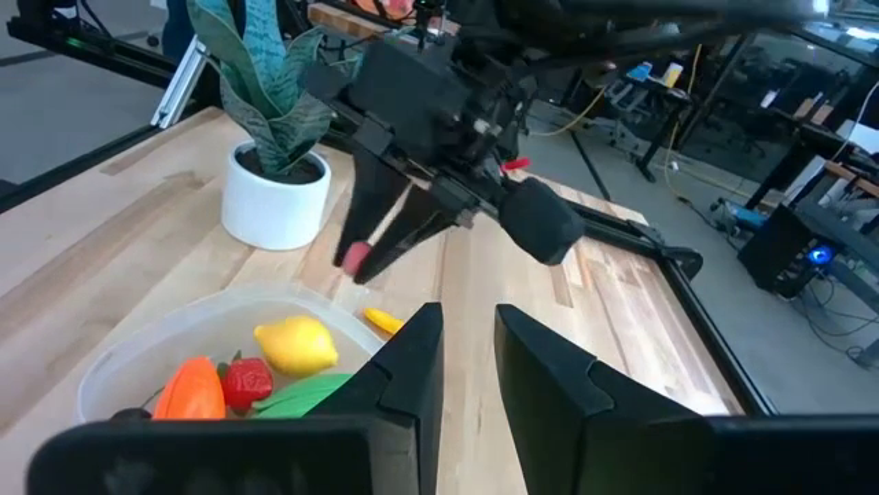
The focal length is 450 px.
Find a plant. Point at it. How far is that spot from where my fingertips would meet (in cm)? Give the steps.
Where the fingertips would meet: pixel (480, 323), depth: about 10.9 cm
Plant: pixel (282, 116), depth: about 37.4 cm
Ahead = object depth - fingertip depth = 37.4 - 10.9 = 26.5 cm
Right of the fingertips: about -14.0 cm
Down from the fingertips: about -12.7 cm
Distance = sqrt(ahead^2 + right^2 + down^2) = sqrt(26.5^2 + (-14.0)^2 + (-12.7)^2) = 32.6 cm
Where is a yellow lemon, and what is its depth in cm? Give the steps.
Location: (294, 341)
Edges: (266, 357), (330, 333)
Span in the image = sqrt((330 - 266)^2 + (357 - 333)^2) = 68 px
Actual span: about 4.5 cm
Depth = focal length * actual span / span in the image = 450 * 4.5 / 68 = 29.8 cm
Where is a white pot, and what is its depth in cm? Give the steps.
Location: (272, 211)
Edges: (225, 190), (324, 206)
Span in the image = sqrt((324 - 225)^2 + (206 - 190)^2) = 100 px
Actual span: about 9.1 cm
Depth = focal length * actual span / span in the image = 450 * 9.1 / 100 = 41.0 cm
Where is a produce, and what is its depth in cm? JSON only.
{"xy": [190, 399], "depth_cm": 25.0}
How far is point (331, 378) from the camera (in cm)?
28.8
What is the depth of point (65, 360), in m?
0.286
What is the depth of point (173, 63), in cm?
65.3
